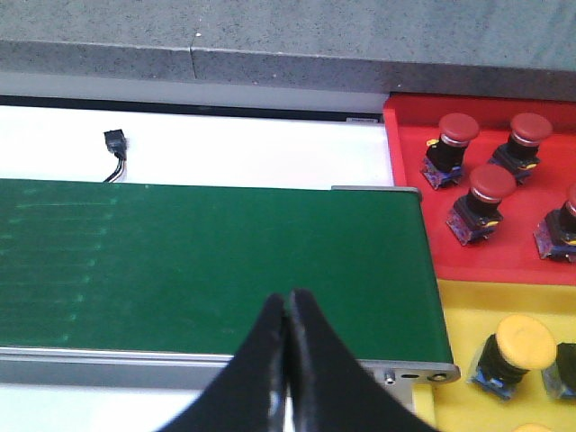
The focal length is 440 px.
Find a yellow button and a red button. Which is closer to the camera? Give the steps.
Yellow button: at (526, 344), depth ≈ 29.5 cm
Red button: at (459, 126), depth ≈ 43.4 cm
Depths: 29.5 < 43.4
Answer: yellow button
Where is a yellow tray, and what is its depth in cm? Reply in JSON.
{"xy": [474, 305], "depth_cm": 39.1}
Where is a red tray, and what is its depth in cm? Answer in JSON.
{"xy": [505, 258], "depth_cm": 42.6}
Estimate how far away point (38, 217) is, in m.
0.367
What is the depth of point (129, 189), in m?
0.386
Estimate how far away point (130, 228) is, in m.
0.362
